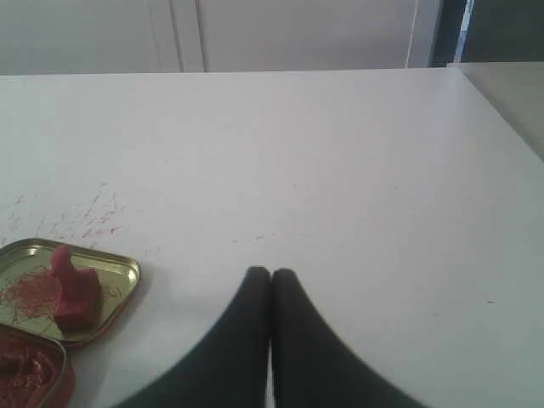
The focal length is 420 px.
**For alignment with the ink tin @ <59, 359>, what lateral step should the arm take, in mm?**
About 137 mm left.

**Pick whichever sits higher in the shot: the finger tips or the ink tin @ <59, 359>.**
In the shot, the finger tips appear higher than the ink tin @ <59, 359>.

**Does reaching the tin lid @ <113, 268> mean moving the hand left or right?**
Going by the photo, left.

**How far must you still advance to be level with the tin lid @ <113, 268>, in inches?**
Approx. 8.0 in.

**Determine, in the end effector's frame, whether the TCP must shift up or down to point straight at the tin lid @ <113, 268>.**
Move down.

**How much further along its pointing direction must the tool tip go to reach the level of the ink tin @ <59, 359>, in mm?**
Still 118 mm.

